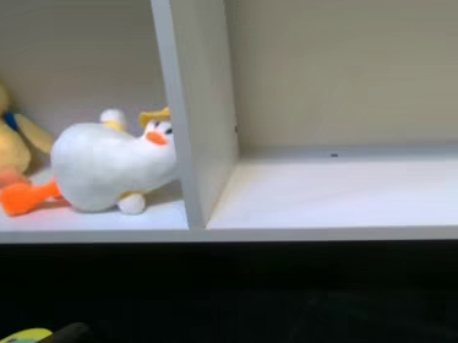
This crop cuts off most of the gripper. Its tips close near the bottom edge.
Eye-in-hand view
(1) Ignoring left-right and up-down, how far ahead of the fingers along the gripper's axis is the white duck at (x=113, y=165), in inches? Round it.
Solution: Approx. 9 inches.
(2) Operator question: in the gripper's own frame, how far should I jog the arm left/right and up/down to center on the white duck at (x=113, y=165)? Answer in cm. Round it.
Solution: Left 14 centimetres, then down 5 centimetres.
